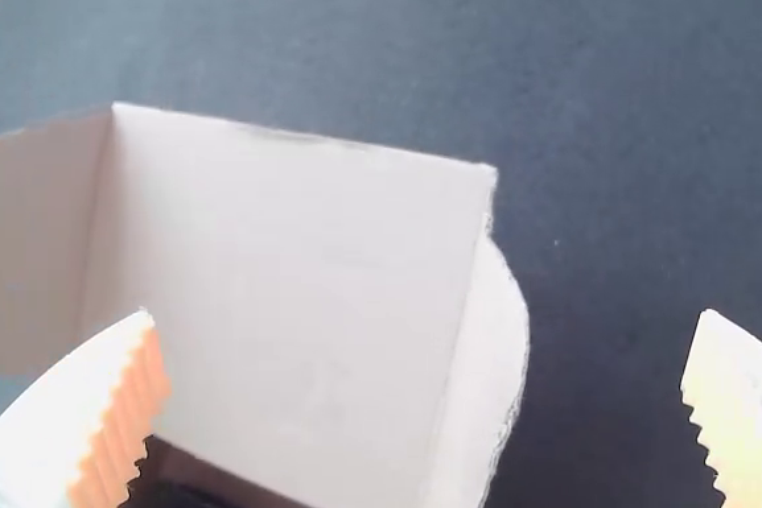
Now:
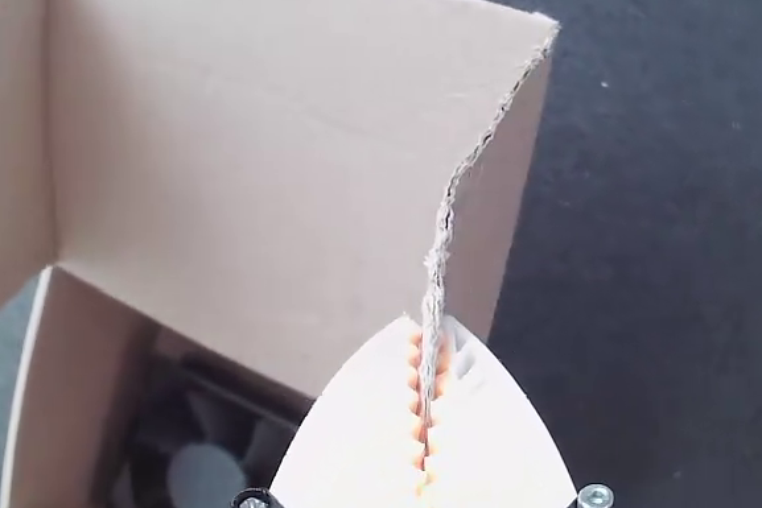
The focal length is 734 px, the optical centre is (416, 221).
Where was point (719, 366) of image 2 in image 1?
[675, 476]
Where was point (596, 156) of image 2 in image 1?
[554, 300]
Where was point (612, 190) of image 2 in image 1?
[569, 329]
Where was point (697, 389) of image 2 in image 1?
[656, 499]
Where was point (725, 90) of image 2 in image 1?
[673, 230]
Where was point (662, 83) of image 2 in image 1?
[614, 230]
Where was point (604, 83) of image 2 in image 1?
[561, 236]
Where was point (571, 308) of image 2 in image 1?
[534, 435]
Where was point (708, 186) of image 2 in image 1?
[659, 318]
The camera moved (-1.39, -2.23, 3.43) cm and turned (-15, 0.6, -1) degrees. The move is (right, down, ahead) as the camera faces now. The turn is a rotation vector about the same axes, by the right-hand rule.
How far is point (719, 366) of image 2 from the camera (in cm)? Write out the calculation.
Match in image 1: (675, 476)
Lens distortion: too large to triangulate
Depth ≈ 26.7 cm
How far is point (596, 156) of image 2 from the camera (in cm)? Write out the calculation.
Match in image 1: (554, 300)
Lens distortion: small
Without the rotation = (554, 300) rotated by (15, -0.6, 1) degrees = (547, 109)
Parallax in x = 547 - 596 = -49 px
Pixels from centre = 547 - 416 = 131 px
Depth = (focal length × move right - pixels from centre × move ahead) / parallax = (734 × (-1.39) - 131 × 3.43) / (-49) = (-1020.26 - 449.33) / (-49) = -1469.59 / (-49) = 30.0 cm
